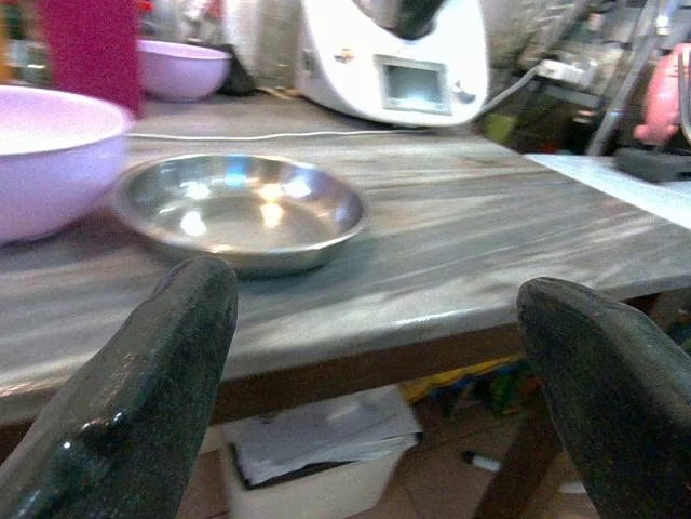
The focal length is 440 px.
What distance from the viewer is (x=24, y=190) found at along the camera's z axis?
0.661 feet

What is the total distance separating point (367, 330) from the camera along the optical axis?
24.0cm

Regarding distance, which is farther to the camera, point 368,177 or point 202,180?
point 368,177

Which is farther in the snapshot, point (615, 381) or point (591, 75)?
point (591, 75)

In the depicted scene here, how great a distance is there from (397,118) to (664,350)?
597mm

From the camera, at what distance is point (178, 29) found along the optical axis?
2.251 ft

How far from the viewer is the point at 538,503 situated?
0.625 meters

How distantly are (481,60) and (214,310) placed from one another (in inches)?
28.88

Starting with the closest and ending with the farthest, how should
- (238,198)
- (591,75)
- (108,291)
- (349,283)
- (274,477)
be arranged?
(108,291)
(349,283)
(238,198)
(274,477)
(591,75)

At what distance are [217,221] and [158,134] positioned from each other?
0.749 ft

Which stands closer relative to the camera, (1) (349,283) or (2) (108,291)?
(2) (108,291)

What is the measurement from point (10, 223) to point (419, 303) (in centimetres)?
21.8

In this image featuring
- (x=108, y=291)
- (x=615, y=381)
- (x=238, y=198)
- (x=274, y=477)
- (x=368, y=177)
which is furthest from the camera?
(x=274, y=477)

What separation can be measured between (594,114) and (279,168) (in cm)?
67.0

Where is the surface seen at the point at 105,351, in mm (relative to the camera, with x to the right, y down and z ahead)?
(-36, 14, 64)

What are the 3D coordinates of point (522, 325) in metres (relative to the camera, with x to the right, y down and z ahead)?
(0.039, 0.015, 0.100)

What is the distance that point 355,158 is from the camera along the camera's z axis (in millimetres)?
502

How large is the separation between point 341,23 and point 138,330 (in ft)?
2.127

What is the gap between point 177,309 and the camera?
2.86 inches

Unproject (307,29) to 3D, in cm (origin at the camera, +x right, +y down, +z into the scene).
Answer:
(-6.0, -32.2, 61.5)

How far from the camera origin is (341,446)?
28.53 inches

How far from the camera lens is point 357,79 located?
609 mm

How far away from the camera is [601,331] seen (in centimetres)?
7.3
